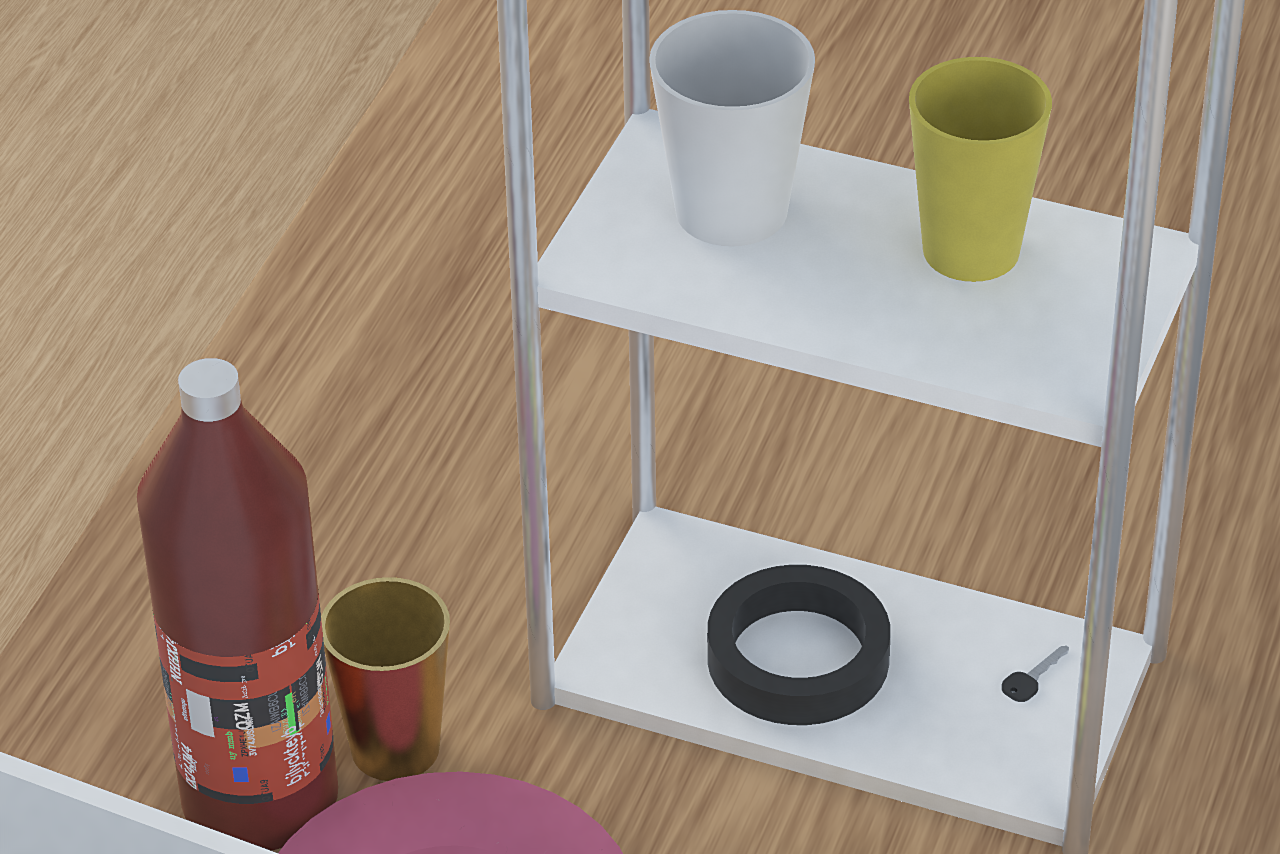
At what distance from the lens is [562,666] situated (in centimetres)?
211.7

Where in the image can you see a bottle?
(237, 617)

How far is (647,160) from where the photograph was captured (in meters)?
1.98

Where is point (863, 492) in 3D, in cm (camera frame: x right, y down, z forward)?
(13.5, 4.0, 224.0)

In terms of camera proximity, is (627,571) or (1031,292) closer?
(1031,292)

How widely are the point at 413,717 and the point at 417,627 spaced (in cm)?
5.5

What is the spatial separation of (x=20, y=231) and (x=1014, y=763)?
184.8 centimetres

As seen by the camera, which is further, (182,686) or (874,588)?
(874,588)

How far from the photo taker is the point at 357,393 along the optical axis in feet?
7.58

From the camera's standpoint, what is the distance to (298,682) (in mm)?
1965

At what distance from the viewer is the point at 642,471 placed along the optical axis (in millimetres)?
2187

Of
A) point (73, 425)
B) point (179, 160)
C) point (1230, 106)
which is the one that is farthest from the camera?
point (179, 160)

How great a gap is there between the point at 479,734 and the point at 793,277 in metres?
0.36

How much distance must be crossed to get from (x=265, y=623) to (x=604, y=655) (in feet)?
0.88

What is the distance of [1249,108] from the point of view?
8.241 feet

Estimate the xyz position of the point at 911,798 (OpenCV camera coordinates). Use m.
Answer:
(0.151, 0.206, 2.052)

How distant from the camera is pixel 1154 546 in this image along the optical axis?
207.5 centimetres

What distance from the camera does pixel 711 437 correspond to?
2.28 metres
